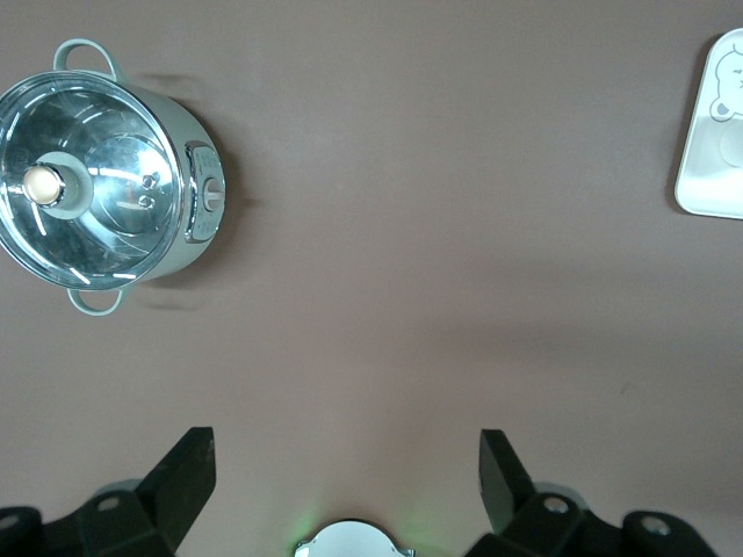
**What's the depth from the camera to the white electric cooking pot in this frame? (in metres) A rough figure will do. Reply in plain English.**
Estimated at 0.58 meters.

